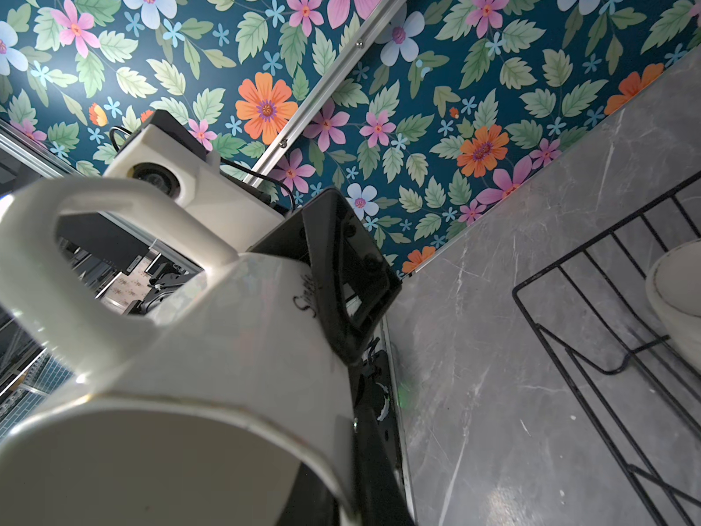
Estimate the camera's range to point (87, 91). (Unit: cm) Format: JSON -> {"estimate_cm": 54.1}
Need to know if point (589, 25) is further from the camera than point (687, 367). Format: JSON -> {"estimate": true}
Report the point-to-point distance between point (87, 91) and point (512, 385). (Unit: cm) Format: JSON -> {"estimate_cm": 86.1}
From the camera's viewpoint, is point (512, 385) closer in than point (409, 126)? Format: JSON -> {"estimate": true}
Less than 40 centimetres between the lens and point (589, 57)? Format: JSON -> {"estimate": false}
